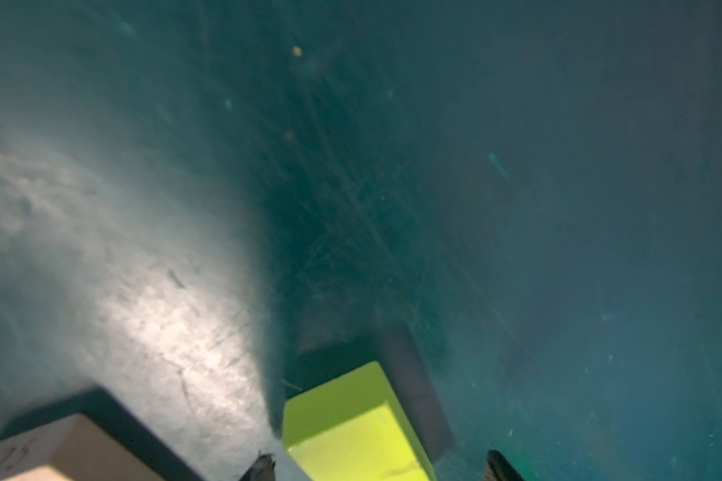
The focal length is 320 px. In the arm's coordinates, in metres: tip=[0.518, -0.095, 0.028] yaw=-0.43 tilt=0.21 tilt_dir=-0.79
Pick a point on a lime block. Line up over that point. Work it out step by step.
Lime block: at (361, 451)
Going straight down, the gripper lands at: (381, 445)
Gap right in the picture ≈ -0.006 m
Gap up in the picture ≈ 0.011 m
Picture right, in the arm's axes = (cos(yaw), sin(yaw)) = (cos(-0.43), sin(-0.43)) = (0.909, -0.417)
Picture up, in the arm's axes = (-sin(yaw), cos(yaw)) = (0.417, 0.909)
Move = gap right × picture right + gap up × picture up = -0.006 × (0.909, -0.417) + 0.011 × (0.417, 0.909) = (-0.001, 0.013) m
Goal = tip + move = (0.518, -0.095) + (-0.001, 0.013) = (0.517, -0.082) m
Distance to move = √((-0.001)² + 0.013²) = 0.013 m
Lined up to begin with (within 0.02 m)? 0.013 < 0.02, so yes
